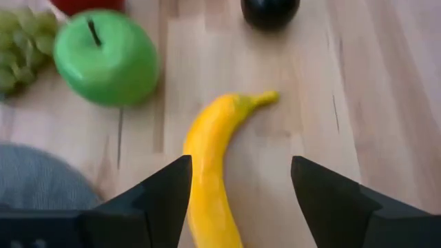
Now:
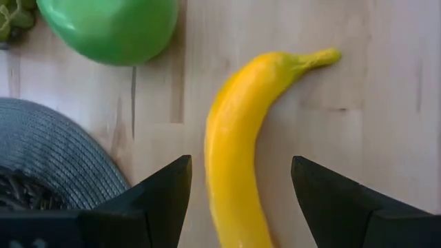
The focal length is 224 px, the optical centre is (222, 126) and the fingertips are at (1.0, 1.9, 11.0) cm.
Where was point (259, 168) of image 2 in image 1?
[227, 185]
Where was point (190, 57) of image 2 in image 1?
[169, 99]
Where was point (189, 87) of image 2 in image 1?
[169, 122]
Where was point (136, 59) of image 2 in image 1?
[127, 100]
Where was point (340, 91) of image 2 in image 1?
[283, 121]
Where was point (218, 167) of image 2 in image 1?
[196, 181]
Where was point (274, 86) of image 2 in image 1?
[234, 118]
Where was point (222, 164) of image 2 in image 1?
[197, 177]
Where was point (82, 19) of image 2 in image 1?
[88, 71]
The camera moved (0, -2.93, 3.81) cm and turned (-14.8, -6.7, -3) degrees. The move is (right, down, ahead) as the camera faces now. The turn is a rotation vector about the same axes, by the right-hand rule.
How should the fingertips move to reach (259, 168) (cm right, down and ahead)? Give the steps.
In image 1: (227, 185)
Lens distortion: small
Without the rotation = (227, 185) rotated by (14.8, 6.7, 3) degrees = (251, 127)
Parallax in y = 127 - 168 = -41 px
Pixels from centre = 127 - 126 = 1 px
Depth = (focal length * move down - pixels from centre * move ahead) / parallax = (224 * (-2.93) - 1 * 3.81) / (-41) = (-656.32 - 3.81) / (-41) = -660.13 / (-41) = 16.1 cm
Right of the camera = (x - centre x) * depth / focal length = (259 - 222) * 16.1 / 224 = 2.7 cm
Down from the camera = (y - centre y) * depth / focal length = (168 - 126) * 16.1 / 224 = 3.0 cm
From the fingertips = (right, down, depth) - fingertips = (2.7, 3.0, 16.1) - (1.0, 1.9, 11.0) = (1.7, 1.1, 5.1) cm
If I closed now, would that point be between the fingertips? no
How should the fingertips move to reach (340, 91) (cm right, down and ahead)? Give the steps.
In image 1: (283, 121)
Lens distortion: small
Without the rotation = (283, 121) rotated by (14.8, 6.7, 3) degrees = (317, 64)
Parallax in y = 64 - 91 = -27 px
Pixels from centre = 64 - 126 = -62 px
Depth = (focal length * move down - pixels from centre * move ahead) / parallax = (224 * (-2.93) - (-62) * 3.81) / (-27) = (-656.32 - (-236.22)) / (-27) = -420.1 / (-27) = 15.6 cm
Right of the camera = (x - centre x) * depth / focal length = (340 - 222) * 15.6 / 224 = 8.2 cm
Down from the camera = (y - centre y) * depth / focal length = (91 - 126) * 15.6 / 224 = -2.4 cm
From the fingertips = (right, down, depth) - fingertips = (8.2, -2.4, 15.6) - (1.0, 1.9, 11.0) = (7.2, -4.3, 4.6) cm
If I closed now, would that point be between the fingertips? no
